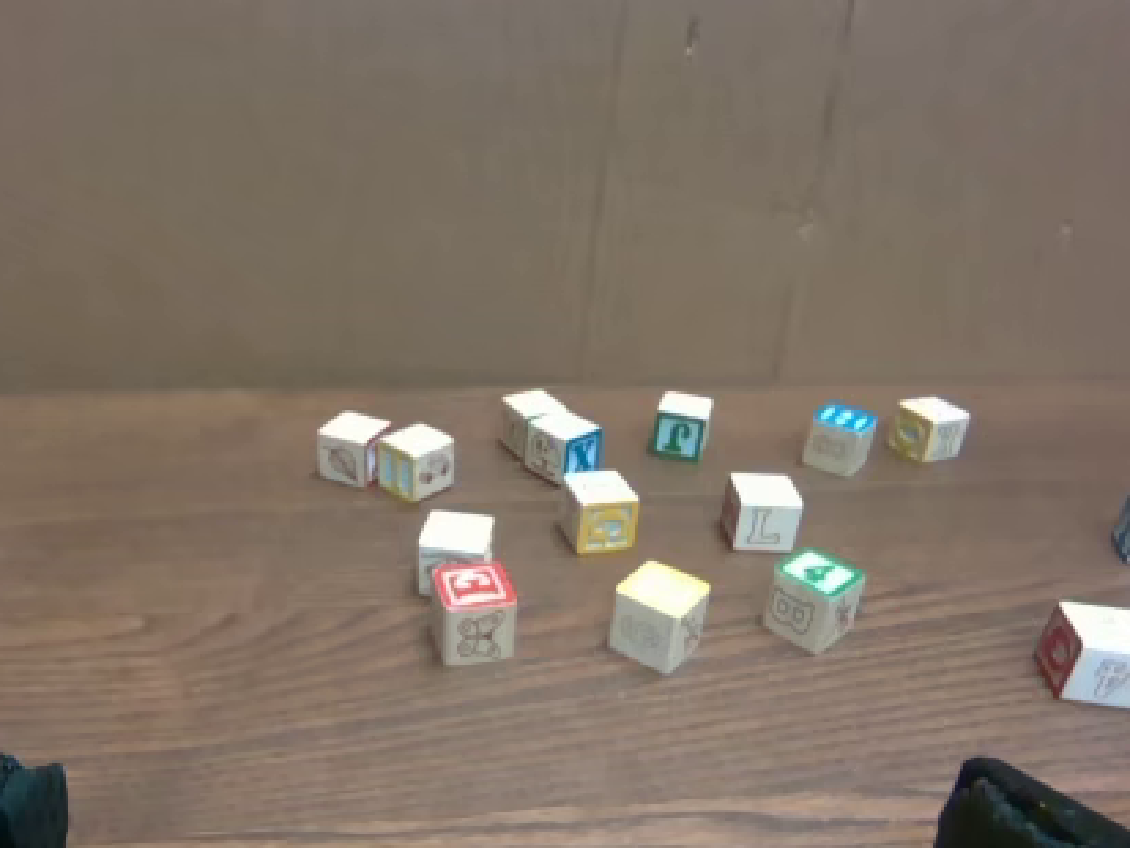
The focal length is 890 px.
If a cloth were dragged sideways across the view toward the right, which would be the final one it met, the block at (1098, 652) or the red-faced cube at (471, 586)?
The block
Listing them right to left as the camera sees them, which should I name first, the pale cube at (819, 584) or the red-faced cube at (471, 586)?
The pale cube
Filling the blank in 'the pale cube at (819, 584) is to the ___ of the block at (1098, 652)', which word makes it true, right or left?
Left
